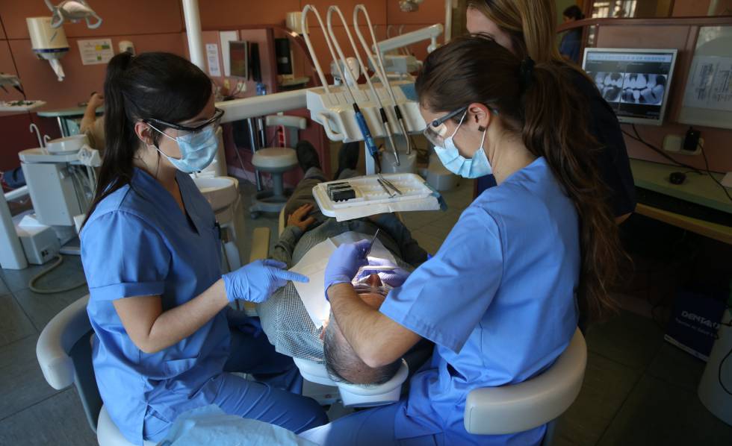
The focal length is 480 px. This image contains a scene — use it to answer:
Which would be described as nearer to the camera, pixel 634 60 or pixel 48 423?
pixel 48 423

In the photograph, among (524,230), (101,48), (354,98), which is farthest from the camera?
(101,48)

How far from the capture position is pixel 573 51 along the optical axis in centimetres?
359

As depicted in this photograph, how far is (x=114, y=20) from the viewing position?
13.9ft

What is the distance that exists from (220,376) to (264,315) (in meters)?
0.20

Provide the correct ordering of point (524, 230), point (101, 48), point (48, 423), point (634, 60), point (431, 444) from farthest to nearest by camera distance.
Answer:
1. point (101, 48)
2. point (634, 60)
3. point (48, 423)
4. point (431, 444)
5. point (524, 230)

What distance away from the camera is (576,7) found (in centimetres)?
469

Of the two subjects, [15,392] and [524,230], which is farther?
[15,392]

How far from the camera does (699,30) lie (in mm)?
1971

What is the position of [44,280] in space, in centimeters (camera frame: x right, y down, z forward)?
(-180, 32, 271)

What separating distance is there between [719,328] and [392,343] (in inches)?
59.7

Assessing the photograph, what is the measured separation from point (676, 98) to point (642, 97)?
13 centimetres

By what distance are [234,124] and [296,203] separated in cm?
258

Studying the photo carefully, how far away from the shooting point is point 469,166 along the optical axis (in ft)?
3.23

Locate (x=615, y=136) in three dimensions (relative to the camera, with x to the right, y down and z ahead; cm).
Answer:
(63, -22, 122)

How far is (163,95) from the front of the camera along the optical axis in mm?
1005

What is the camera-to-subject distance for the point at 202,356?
113 centimetres

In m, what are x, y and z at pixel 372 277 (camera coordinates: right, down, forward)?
(0.02, 0.14, 1.20)

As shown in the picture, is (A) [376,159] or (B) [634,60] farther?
(B) [634,60]

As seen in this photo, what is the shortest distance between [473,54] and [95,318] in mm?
923

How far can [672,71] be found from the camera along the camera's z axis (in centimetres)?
204

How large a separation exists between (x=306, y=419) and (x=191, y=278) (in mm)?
442

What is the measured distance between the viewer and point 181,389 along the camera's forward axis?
3.53ft
